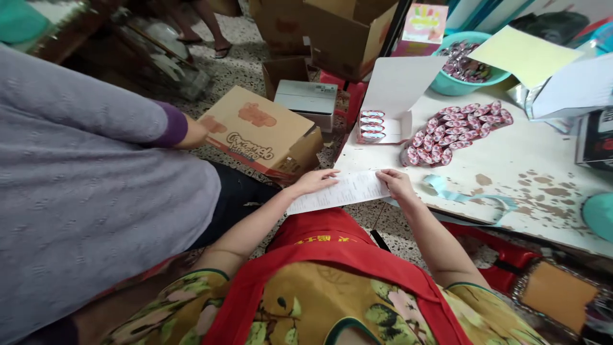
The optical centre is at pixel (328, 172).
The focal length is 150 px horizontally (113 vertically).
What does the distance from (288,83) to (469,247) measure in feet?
6.491

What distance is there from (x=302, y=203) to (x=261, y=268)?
0.872 feet

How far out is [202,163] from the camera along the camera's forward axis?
13.93 inches

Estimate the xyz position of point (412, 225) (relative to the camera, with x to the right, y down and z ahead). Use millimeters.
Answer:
(192, 160, 343)

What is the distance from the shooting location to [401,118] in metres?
0.612

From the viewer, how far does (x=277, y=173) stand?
0.653m

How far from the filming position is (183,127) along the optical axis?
0.239 m

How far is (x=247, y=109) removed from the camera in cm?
56.7

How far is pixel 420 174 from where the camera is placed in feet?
1.962

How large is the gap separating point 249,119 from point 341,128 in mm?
832

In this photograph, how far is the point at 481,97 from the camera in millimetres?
615

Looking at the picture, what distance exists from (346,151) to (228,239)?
50.1 cm

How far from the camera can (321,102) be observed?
0.786 meters

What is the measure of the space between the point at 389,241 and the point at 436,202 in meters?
0.820

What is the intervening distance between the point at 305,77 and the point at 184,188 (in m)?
1.246

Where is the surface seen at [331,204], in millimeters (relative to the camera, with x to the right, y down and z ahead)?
(6, 117, 417)

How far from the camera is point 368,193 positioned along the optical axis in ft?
1.321

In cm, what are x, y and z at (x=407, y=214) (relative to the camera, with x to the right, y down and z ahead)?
(18.7, 13.1, 35.6)
